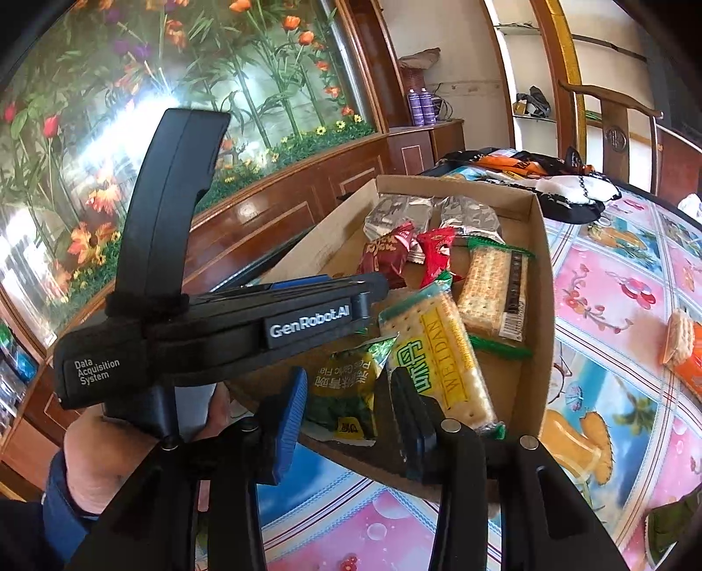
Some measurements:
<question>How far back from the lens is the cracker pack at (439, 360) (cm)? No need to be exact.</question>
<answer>Around 13 centimeters.</answer>
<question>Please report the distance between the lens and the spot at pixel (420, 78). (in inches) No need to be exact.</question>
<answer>Around 45 inches.</answer>
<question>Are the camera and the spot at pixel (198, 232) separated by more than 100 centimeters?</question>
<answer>No.</answer>
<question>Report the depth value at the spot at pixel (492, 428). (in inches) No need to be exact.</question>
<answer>Around 4 inches.</answer>
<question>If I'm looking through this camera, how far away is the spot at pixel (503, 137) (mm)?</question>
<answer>Around 1146 millimeters.</answer>
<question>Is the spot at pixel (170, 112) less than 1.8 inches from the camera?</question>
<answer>No.</answer>
